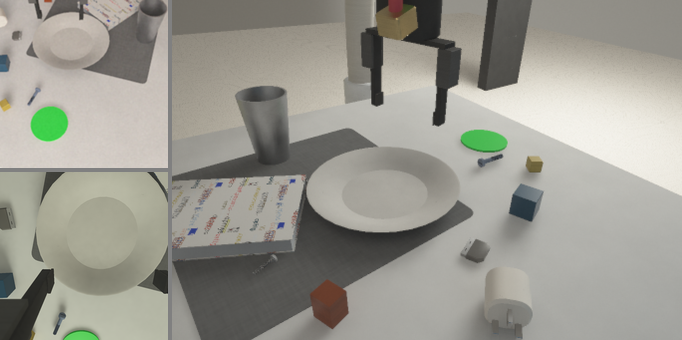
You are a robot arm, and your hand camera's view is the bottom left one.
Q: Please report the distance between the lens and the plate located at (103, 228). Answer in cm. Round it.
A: approx. 23 centimetres
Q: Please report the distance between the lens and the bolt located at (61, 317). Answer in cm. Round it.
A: approx. 26 centimetres
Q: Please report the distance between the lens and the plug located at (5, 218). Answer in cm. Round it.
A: approx. 22 centimetres
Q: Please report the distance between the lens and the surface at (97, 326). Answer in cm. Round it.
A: approx. 29 centimetres
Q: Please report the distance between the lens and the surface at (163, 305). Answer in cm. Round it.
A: approx. 28 centimetres
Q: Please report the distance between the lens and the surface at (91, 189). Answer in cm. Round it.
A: approx. 21 centimetres
